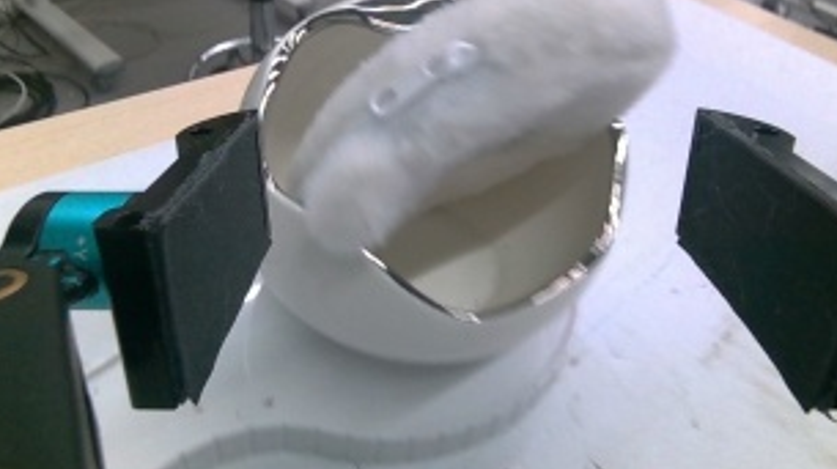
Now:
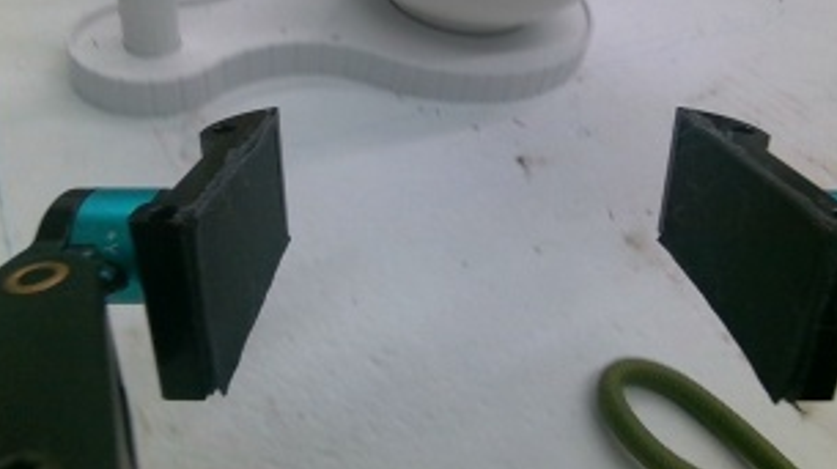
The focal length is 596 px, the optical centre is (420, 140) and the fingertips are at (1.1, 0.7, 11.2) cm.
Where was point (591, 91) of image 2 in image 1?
[590, 379]
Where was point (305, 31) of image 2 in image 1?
[227, 407]
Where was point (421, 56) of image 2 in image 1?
[379, 413]
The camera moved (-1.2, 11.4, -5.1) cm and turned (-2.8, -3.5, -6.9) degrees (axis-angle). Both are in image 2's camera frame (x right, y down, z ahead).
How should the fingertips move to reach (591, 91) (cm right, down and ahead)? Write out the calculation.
Same point in image 1: (590, 379)
Lens distortion: small
With the camera's turn undone = (590, 379) rotated by (2.8, 3.5, 6.9) degrees = (598, 370)
Shift in y = 370 − 91 = 279 px
Pixels from centre = 370 − 140 = 230 px
Depth = (focal length × move down − pixels from centre × move ahead) ÷ shift = (596 × 11.4 − 230 × (-5.1)) ÷ 279 = (6794.4 − (-1173)) ÷ 279 = 7967.4 ÷ 279 = 28.6 cm
Right of the camera = (x − centre x) × depth ÷ focal length = (591 − 420) × 28.6 ÷ 596 = 8.2 cm
Down from the camera = (y − centre y) × depth ÷ focal length = (91 − 140) × 28.6 ÷ 596 = -2.4 cm
Offset = (right, down, depth) − fingertips = (8.2, -2.4, 28.6) − (1.1, 0.7, 11.2) = (7.1, -3.1, 17.4) cm
Would the fingertips close on that exact spot? no
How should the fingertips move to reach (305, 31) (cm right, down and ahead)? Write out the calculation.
Same point in image 1: (227, 407)
Lens distortion: small
With the camera's turn undone = (227, 407) rotated by (2.8, 3.5, 6.9) degrees = (242, 346)
Shift in y = 346 − 31 = 315 px
Pixels from centre = 346 − 140 = 206 px
Depth = (focal length × move down − pixels from centre × move ahead) ÷ shift = (596 × 11.4 − 206 × (-5.1)) ÷ 315 = (6794.4 − (-1050.6)) ÷ 315 = 7845 ÷ 315 = 24.9 cm
Right of the camera = (x − centre x) × depth ÷ focal length = (305 − 420) × 24.9 ÷ 596 = -4.8 cm
Down from the camera = (y − centre y) × depth ÷ focal length = (31 − 140) × 24.9 ÷ 596 = -4.6 cm
Offset = (right, down, depth) − fingertips = (-4.8, -4.6, 24.9) − (1.1, 0.7, 11.2) = (-5.9, -5.3, 13.7) cm
Would the fingertips close on that exact spot? no
